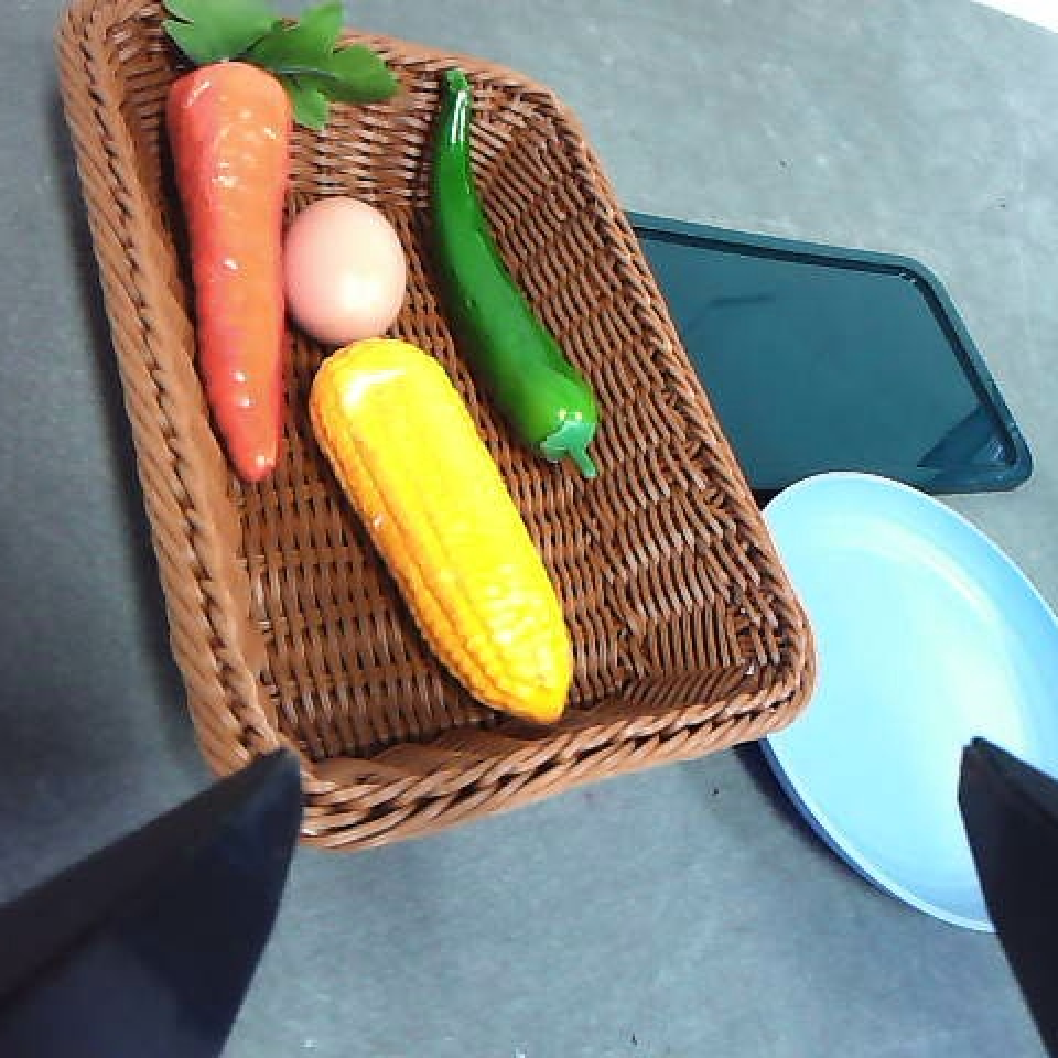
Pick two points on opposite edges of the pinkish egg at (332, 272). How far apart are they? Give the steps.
True size ≈ 4.1 cm
Edges: (285, 272), (406, 272)
Apparent size = 406 - 285 = 121 px
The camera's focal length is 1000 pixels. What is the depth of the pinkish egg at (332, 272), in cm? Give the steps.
Distance from the camera = focal length * true size / apparent size = 1000 * 4.1 / 121 = 33.9 cm
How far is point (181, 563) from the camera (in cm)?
24.8
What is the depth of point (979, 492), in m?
0.558
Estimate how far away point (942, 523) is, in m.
0.493
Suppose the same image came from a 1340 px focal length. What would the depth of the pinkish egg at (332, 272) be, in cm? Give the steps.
Distance from the camera = focal length * true size / apparent size = 1340 * 4.1 / 121 = 45.4 cm
